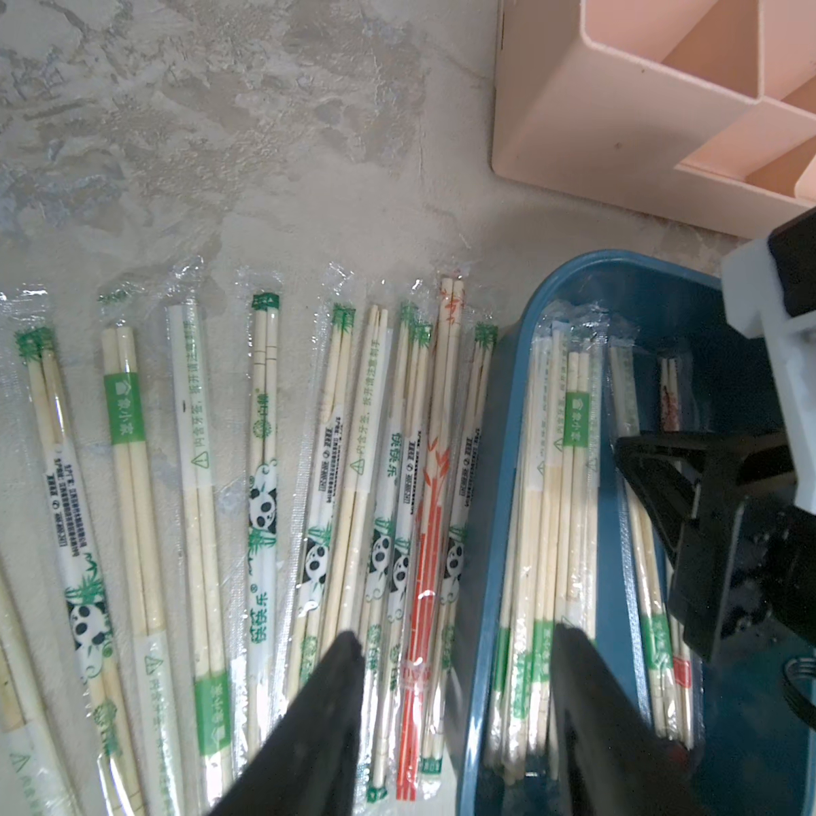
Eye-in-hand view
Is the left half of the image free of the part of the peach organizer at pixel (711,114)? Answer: yes
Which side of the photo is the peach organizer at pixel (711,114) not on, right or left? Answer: left
